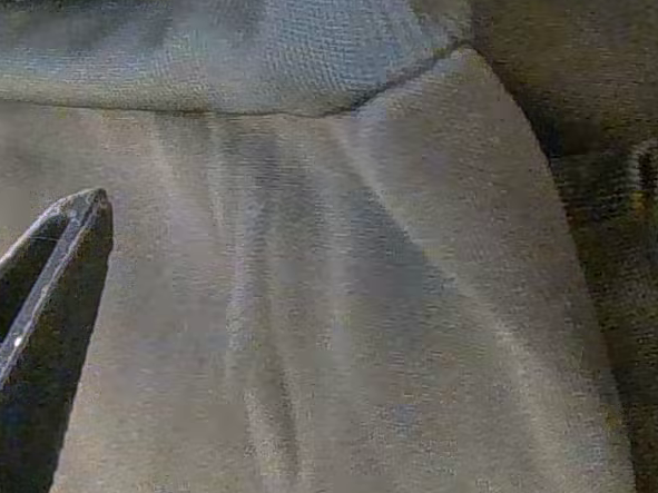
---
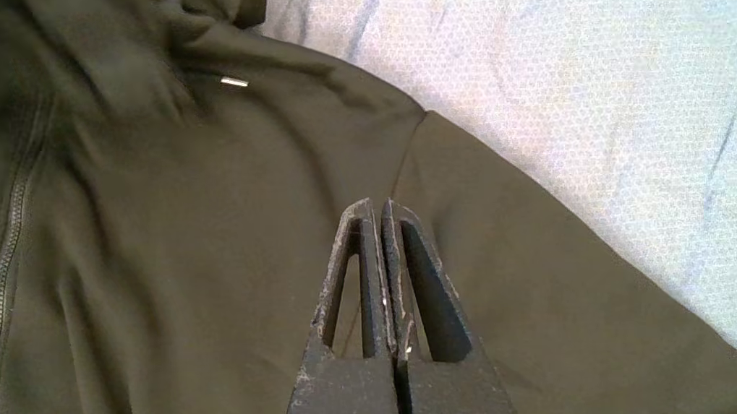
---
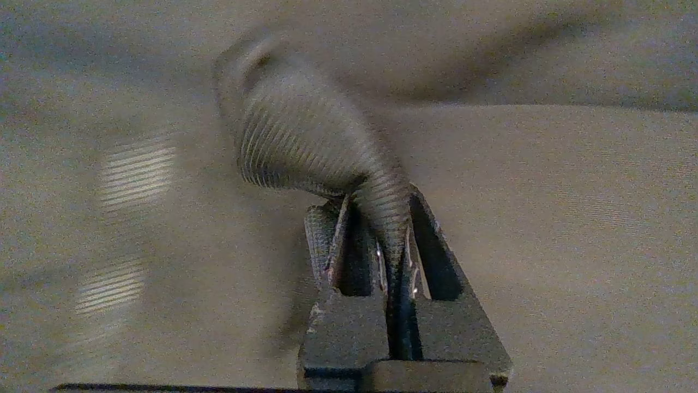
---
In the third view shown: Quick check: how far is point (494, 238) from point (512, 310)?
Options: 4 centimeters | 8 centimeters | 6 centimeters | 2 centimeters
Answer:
4 centimeters
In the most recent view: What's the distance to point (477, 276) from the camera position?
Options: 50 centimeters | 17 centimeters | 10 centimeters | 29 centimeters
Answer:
17 centimeters
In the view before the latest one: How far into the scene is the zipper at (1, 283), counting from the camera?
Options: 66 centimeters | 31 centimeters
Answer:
31 centimeters
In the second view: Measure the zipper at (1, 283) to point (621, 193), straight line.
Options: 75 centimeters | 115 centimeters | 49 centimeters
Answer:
49 centimeters
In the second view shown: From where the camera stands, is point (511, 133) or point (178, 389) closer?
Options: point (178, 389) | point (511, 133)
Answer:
point (178, 389)
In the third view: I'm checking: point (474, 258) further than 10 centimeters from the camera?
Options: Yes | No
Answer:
Yes
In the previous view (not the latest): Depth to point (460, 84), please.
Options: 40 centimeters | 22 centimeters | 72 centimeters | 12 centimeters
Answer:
40 centimeters
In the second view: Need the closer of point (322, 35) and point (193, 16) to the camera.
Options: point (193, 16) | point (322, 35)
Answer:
point (193, 16)
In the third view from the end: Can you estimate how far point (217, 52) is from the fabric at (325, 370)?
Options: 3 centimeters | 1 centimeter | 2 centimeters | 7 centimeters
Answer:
7 centimeters
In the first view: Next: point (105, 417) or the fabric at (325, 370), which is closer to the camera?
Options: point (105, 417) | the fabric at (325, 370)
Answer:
the fabric at (325, 370)
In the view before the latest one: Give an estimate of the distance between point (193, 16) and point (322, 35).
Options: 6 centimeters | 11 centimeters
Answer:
11 centimeters
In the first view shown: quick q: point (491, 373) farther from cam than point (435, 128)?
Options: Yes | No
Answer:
Yes
